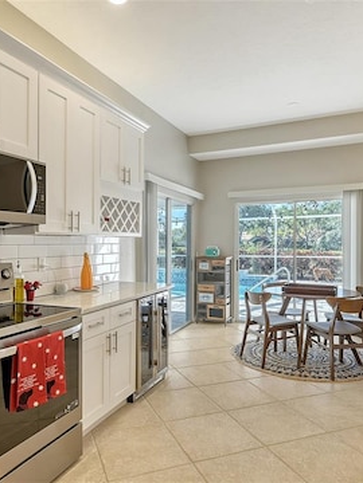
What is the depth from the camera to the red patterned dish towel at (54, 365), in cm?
200.6
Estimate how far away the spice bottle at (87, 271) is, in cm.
319.9
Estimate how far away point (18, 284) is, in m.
2.471
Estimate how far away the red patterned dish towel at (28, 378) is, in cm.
184.9
